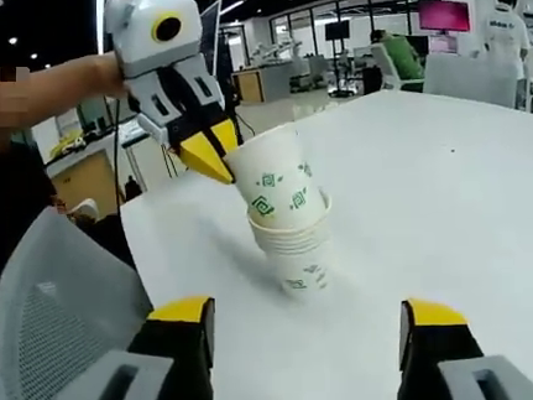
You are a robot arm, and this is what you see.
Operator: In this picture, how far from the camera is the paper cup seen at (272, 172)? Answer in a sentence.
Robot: The z-distance from the camera to the paper cup seen at (272, 172) is 18.8 centimetres.
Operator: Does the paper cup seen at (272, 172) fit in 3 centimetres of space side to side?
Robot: no
